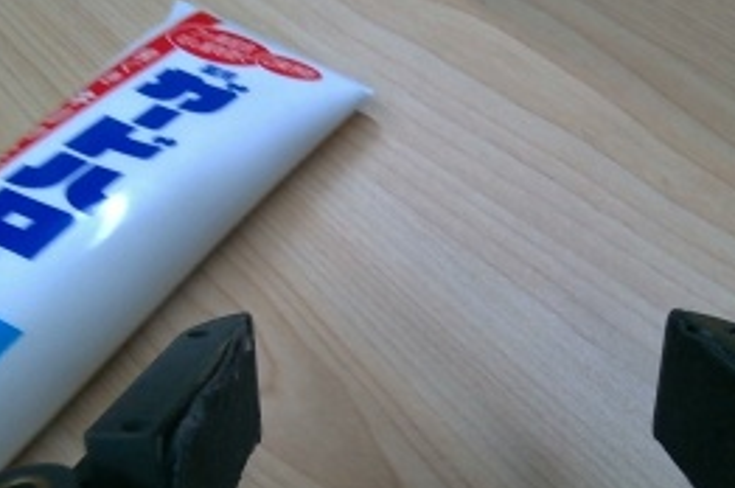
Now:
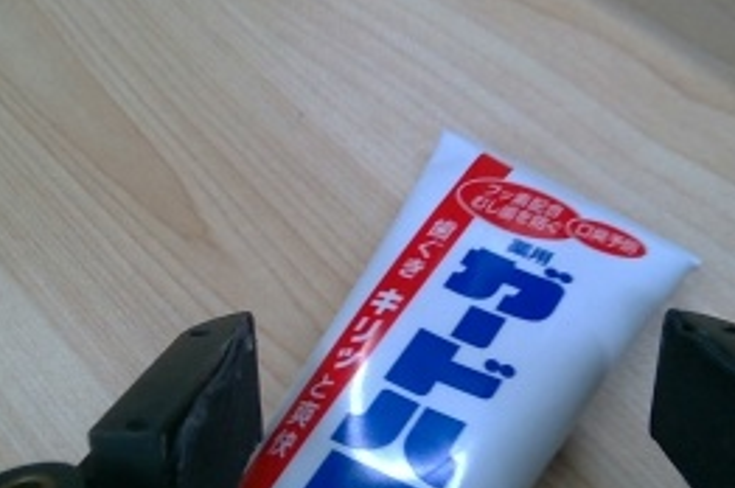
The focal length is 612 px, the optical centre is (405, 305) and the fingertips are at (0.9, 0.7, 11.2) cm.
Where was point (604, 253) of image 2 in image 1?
[283, 76]
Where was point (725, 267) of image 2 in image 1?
[411, 109]
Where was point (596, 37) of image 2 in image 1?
out of view
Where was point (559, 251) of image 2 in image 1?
[243, 72]
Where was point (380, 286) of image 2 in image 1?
[81, 89]
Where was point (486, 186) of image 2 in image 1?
[194, 30]
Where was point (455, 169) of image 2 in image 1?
[173, 20]
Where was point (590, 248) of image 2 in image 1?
[272, 72]
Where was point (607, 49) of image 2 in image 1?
out of view
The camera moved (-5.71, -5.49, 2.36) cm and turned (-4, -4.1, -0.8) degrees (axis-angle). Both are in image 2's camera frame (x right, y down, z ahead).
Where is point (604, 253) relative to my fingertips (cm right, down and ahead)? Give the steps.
Same point in image 1: (283, 76)
Lens distortion: small
With the camera's turn undone = (283, 76) rotated by (4, 4.1, 0.8) degrees = (329, 27)
Disparity in x = 329 - 604 = -275 px
Pixels from centre = 329 - 405 = -76 px
Depth = (focal length * move right - pixels from centre * move ahead) / disparity = (612 * (-5.71) - (-76) * 2.36) / (-275) = (-3494.52 - (-179.36)) / (-275) = -3315.16 / (-275) = 12.1 cm
Right of the camera = (x - centre x) * depth / focal length = (604 - 405) * 12.1 / 612 = 3.9 cm
Down from the camera = (y - centre y) * depth / focal length = (253 - 305) * 12.1 / 612 = -1.0 cm
From the fingertips = (right, down, depth) - fingertips = (3.9, -1.0, 12.1) - (0.9, 0.7, 11.2) = (3.0, -1.7, 0.9) cm
Between the fingers? maybe
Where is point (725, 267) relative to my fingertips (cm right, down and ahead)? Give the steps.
Same point in image 1: (411, 109)
Lens distortion: small
With the camera's turn undone = (411, 109) rotated by (4, 4.1, 0.8) degrees = (459, 60)
Disparity in x = 459 - 725 = -266 px
Pixels from centre = 459 - 405 = 54 px
Depth = (focal length * move right - pixels from centre * move ahead) / disparity = (612 * (-5.71) - 54 * 2.36) / (-266) = (-3494.52 - 127.44) / (-266) = -3621.96 / (-266) = 13.6 cm
Right of the camera = (x - centre x) * depth / focal length = (725 - 405) * 13.6 / 612 = 7.1 cm
Down from the camera = (y - centre y) * depth / focal length = (267 - 305) * 13.6 / 612 = -0.8 cm
From the fingertips = (right, down, depth) - fingertips = (7.1, -0.8, 13.6) - (0.9, 0.7, 11.2) = (6.2, -1.5, 2.4) cm
Between the fingers? no
